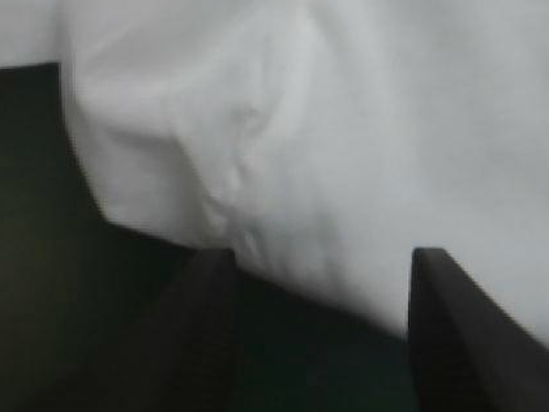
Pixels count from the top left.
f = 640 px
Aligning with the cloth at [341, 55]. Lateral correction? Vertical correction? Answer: right by 0.1 in and up by 1.3 in
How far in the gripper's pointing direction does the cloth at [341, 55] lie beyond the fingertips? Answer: 1.9 in
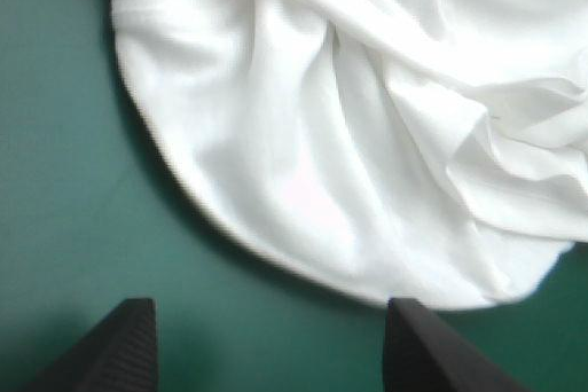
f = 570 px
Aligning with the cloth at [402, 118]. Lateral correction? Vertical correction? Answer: right by 1.6 in and up by 1.2 in
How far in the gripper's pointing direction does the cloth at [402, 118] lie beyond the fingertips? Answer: 2.6 in
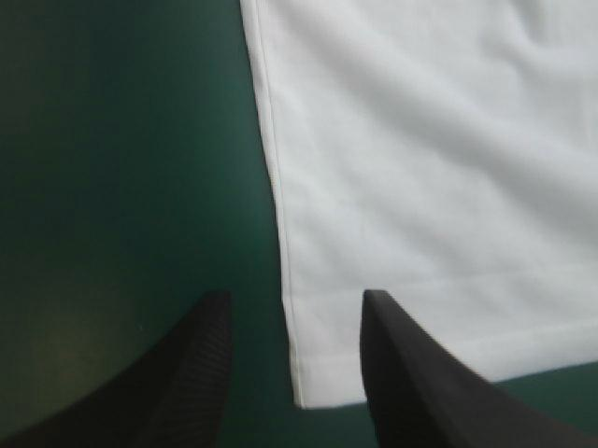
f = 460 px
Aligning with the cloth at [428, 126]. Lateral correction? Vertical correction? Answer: right by 2.5 in and up by 1.1 in
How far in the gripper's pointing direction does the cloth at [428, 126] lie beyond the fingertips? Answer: 4.7 in
